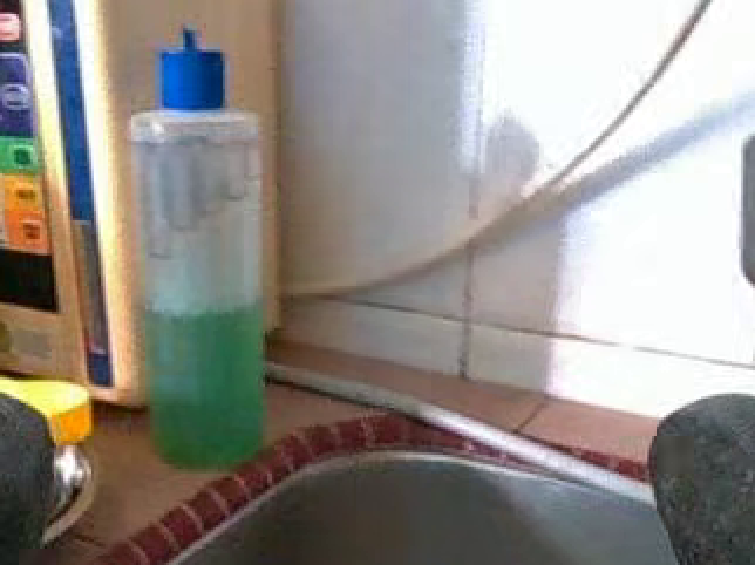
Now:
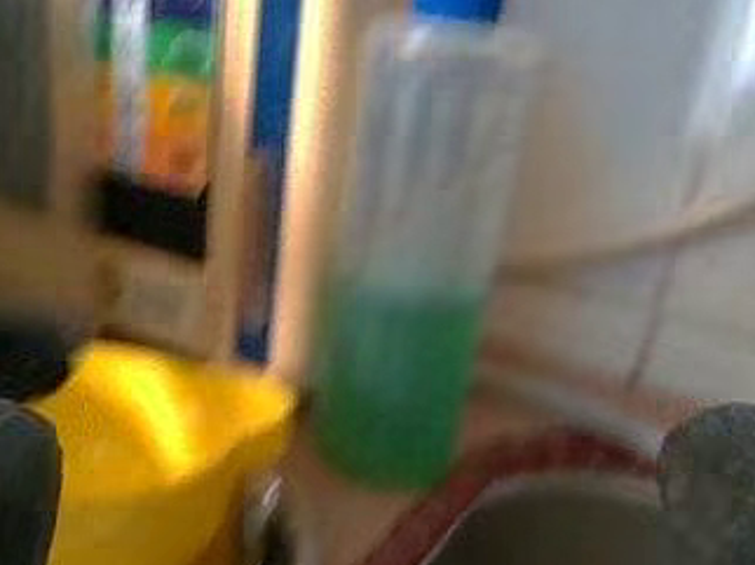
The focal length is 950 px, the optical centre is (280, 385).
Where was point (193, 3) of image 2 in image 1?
[20, 119]
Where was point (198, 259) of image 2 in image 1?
[53, 306]
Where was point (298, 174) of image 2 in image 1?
[107, 233]
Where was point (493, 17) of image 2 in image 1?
[220, 98]
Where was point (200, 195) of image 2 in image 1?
[47, 258]
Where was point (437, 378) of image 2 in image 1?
[226, 377]
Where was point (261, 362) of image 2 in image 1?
[108, 383]
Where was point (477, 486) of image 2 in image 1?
[292, 467]
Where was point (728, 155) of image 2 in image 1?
[491, 183]
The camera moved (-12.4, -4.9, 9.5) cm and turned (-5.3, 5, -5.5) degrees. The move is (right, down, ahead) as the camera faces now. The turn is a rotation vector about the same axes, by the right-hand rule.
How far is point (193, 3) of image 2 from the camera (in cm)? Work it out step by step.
Same point in image 1: (20, 119)
Lens distortion: small
Corrected for the turn = (20, 119) rotated by (5.3, -5, 5.5) degrees = (-49, -17)
Disparity in x = -49 − 193 = -242 px
Pixels from centre = -49 − 280 = -329 px
Depth = (focal length × move right − pixels from centre × move ahead) ÷ disparity = (950 × (-12.4) − (-329) × 9.5) ÷ (-242) = (-11780 − (-3125.5)) ÷ (-242) = -8654.5 ÷ (-242) = 35.8 cm
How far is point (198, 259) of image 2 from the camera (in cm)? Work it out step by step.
Same point in image 1: (53, 306)
Lens distortion: small
Corrected for the turn = (53, 306) rotated by (5.3, -5, 5.5) degrees = (-27, 187)
Disparity in x = -27 − 198 = -225 px
Pixels from centre = -27 − 280 = -307 px
Depth = (focal length × move right − pixels from centre × move ahead) ÷ disparity = (950 × (-12.4) − (-307) × 9.5) ÷ (-225) = (-11780 − (-2916.5)) ÷ (-225) = -8863.5 ÷ (-225) = 39.4 cm
